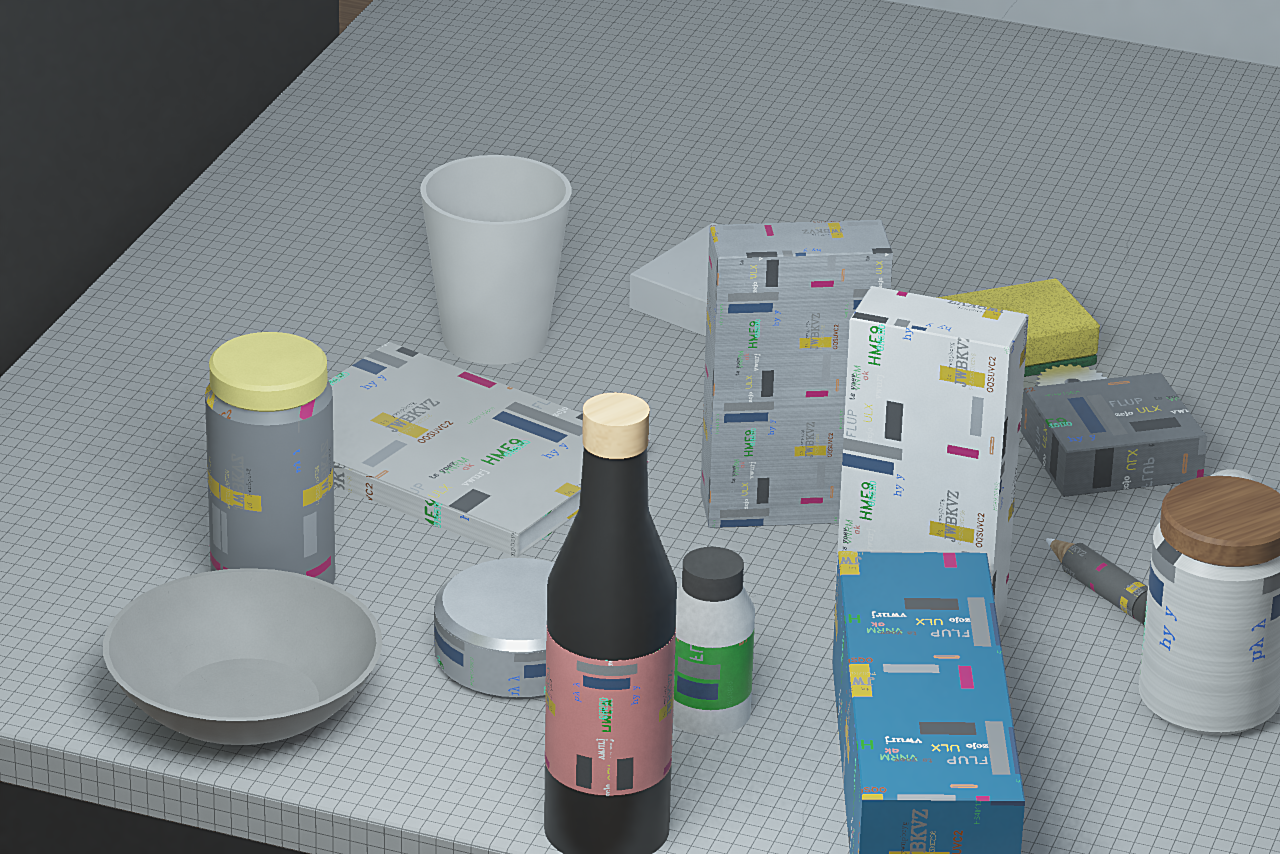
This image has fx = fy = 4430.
**What's the distance from my viewpoint to the can at (495, 627)? I need it in metres. Round it. Digits only.**
2.2

**I'd like the distance from the camera to the box at (924, 706). I need it in metres. Round it. Digits only.**
2.1

**What distance separates pixel (961, 150) from the camera? I need it in metres. Round it. Digits only.**
2.7

**I'm checking: the bowl at (242, 653) further than 1 m from the camera? Answer yes or no.**
Yes

**Which one's further back, pixel (165, 32) or pixel (917, 632)?**
pixel (165, 32)

**How far away does pixel (821, 38) sit from the point where this was shot? I need it in metres. Round it. Digits only.**
2.9

**How far is the cup at (495, 253) from me, looking through this camera? I need it in metres. Round it. Digits only.**
2.5

